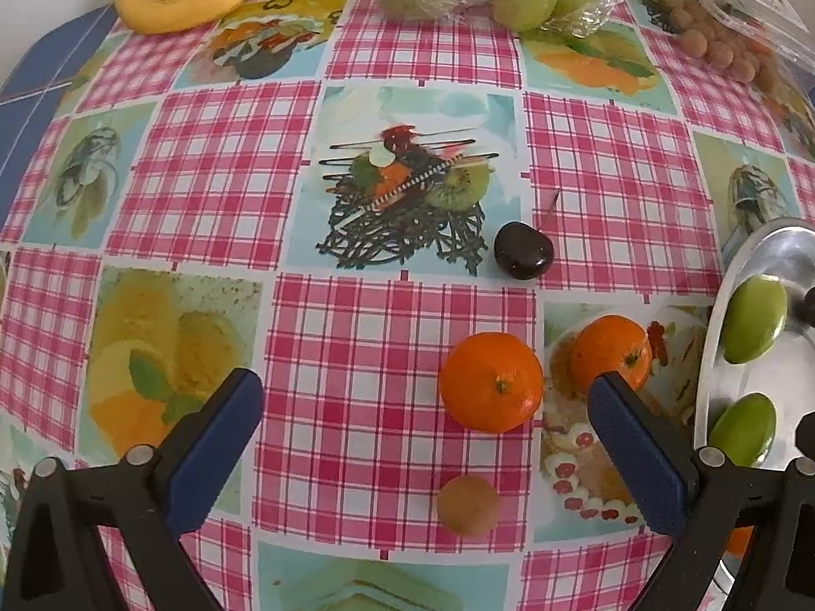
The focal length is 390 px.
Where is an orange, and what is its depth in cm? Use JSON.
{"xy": [491, 376], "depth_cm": 13.4}
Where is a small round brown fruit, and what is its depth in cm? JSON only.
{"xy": [466, 503], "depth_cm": 12.8}
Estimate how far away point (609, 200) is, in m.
0.20
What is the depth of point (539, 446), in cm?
15.6
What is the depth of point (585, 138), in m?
0.21
